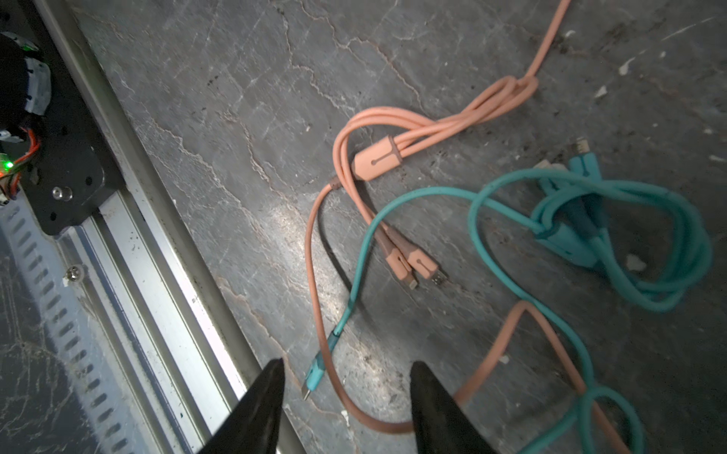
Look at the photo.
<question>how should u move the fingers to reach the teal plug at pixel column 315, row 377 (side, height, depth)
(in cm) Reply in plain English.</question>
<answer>2.0 cm to the left, 4.4 cm down and 2.9 cm forward in the gripper frame.</answer>
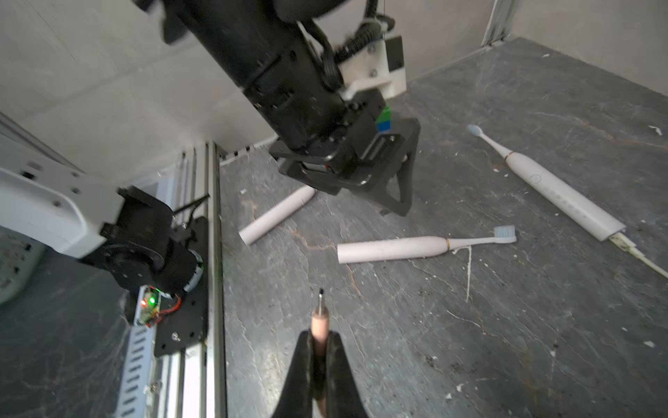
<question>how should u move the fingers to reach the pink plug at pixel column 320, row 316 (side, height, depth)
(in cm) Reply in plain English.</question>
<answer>0.1 cm to the left, 1.7 cm up and 0.2 cm back in the gripper frame.</answer>
